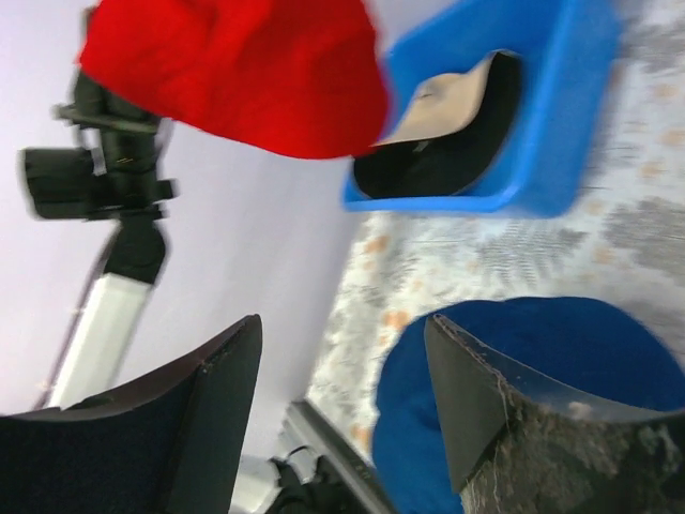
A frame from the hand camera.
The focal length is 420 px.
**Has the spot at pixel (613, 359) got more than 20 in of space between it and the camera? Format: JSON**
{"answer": false}

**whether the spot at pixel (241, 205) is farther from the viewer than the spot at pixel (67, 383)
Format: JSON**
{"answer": true}

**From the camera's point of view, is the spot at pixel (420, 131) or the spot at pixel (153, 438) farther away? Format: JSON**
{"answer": "spot at pixel (420, 131)"}

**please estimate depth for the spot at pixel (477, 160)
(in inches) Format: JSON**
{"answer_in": 23.7}

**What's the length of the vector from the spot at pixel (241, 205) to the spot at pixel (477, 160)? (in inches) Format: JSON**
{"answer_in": 19.1}

